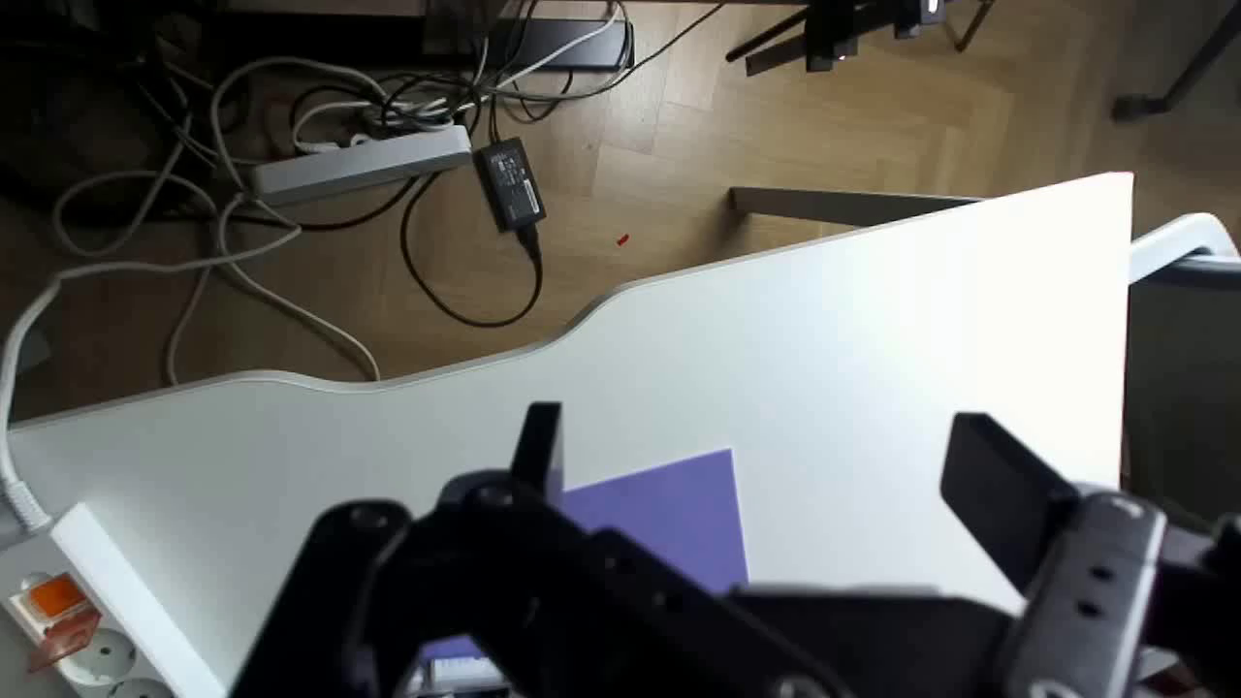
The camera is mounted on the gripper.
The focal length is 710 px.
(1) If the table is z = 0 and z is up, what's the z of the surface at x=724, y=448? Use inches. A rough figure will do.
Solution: 0 inches
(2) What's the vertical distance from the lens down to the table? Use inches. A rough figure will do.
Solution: 19 inches
